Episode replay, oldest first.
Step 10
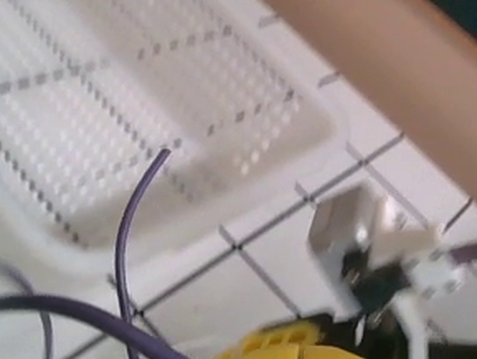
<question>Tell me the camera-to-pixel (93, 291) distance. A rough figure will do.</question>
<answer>42cm.</answer>
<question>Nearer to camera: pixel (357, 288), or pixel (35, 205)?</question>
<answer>Pixel (357, 288).</answer>
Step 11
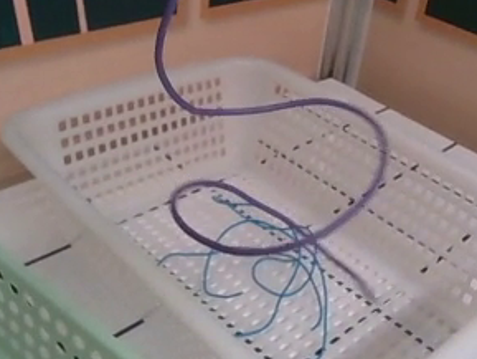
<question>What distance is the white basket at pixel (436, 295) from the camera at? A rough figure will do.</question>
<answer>51cm.</answer>
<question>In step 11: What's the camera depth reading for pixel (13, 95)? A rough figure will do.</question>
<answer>60cm.</answer>
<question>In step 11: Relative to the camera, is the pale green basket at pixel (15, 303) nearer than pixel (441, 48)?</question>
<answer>Yes.</answer>
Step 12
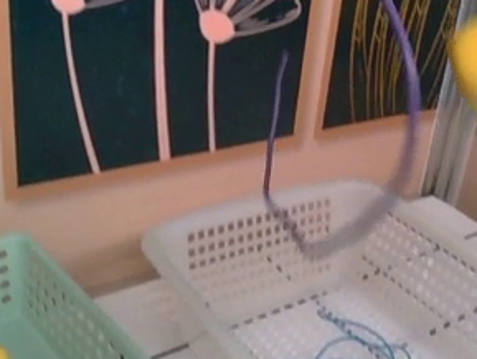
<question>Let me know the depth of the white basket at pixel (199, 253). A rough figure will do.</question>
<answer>59cm.</answer>
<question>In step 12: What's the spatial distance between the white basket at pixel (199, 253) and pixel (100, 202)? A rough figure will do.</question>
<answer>12cm.</answer>
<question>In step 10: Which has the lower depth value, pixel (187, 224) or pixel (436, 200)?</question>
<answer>Pixel (187, 224).</answer>
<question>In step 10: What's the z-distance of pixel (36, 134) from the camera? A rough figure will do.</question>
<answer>48cm.</answer>
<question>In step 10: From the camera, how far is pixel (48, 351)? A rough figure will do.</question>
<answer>38cm.</answer>
